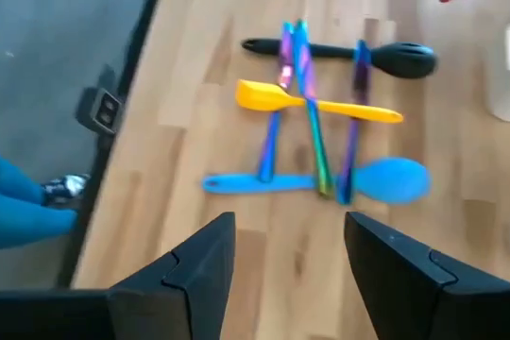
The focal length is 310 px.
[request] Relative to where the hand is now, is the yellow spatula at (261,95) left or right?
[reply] Left
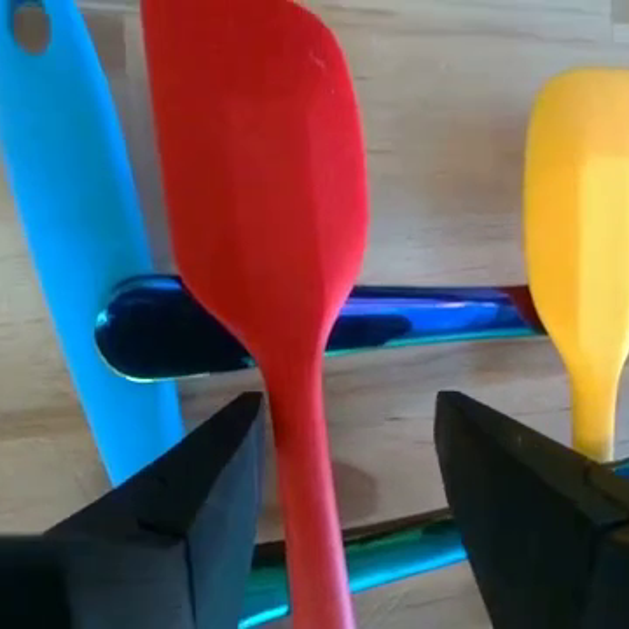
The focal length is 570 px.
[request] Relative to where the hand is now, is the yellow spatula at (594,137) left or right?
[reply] Right
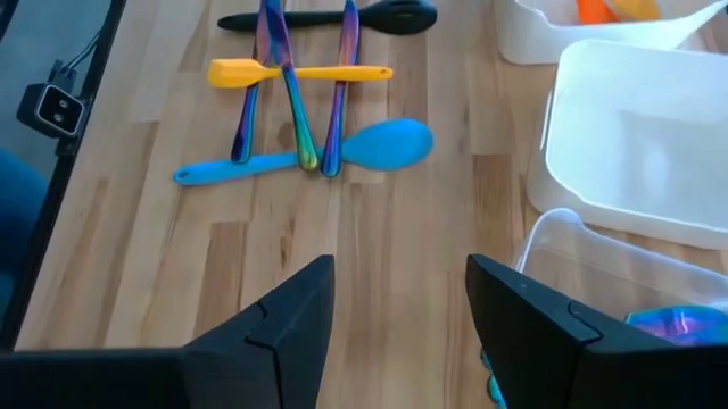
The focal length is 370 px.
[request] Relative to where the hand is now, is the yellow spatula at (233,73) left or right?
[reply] Left
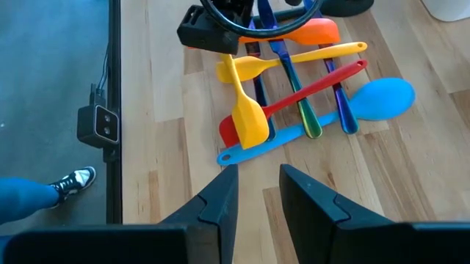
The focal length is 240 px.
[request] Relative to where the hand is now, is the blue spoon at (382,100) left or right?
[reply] Right
